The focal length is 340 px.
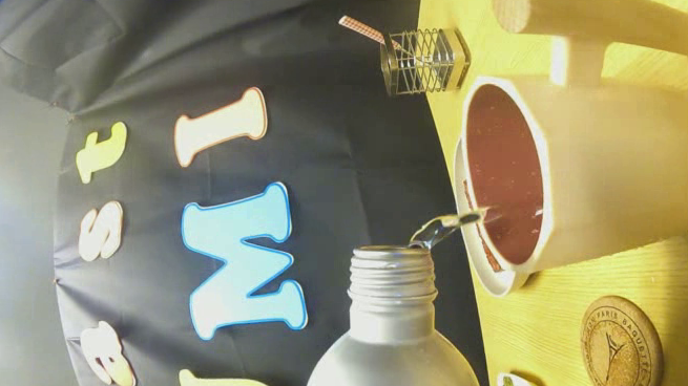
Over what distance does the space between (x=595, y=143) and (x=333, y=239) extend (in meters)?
0.600

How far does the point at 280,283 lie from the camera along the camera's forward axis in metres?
0.655

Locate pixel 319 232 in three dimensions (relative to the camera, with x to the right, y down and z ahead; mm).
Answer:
(-48, 87, 673)

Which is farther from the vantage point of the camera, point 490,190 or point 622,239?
point 490,190

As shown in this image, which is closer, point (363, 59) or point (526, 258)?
point (526, 258)

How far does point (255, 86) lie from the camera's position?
804 millimetres

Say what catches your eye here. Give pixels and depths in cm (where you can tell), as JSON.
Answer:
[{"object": "round cork coaster", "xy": [620, 350], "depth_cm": 15.1}, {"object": "small wire holder", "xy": [424, 61]}, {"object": "thin clear stream", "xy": [449, 228]}, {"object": "white cup", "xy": [616, 177], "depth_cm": 8.2}]

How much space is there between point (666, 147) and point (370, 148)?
2.081 ft

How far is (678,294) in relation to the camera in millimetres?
106

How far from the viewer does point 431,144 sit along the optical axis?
2.253ft

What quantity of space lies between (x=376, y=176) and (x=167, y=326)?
617mm

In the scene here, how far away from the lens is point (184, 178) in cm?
77.7

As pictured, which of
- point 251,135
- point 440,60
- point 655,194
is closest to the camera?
point 655,194

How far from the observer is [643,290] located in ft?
0.452

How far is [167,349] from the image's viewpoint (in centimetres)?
66.4

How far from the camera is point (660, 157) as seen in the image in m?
0.081

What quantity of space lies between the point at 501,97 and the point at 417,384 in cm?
11.9

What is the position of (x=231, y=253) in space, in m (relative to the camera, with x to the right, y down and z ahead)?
(-0.241, 0.136, 0.695)
